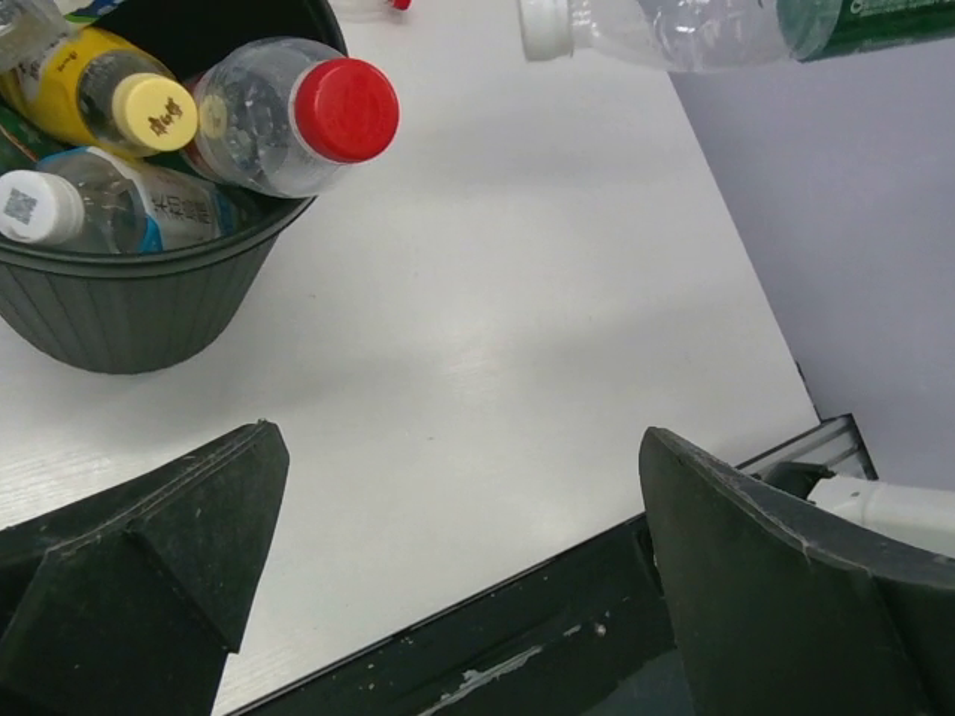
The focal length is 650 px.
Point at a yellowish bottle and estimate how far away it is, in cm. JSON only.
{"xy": [96, 93], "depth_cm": 27.2}
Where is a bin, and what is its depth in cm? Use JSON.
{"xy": [117, 313], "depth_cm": 34.7}
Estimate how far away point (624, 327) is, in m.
0.746
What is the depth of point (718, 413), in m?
0.773
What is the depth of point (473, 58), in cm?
75.7
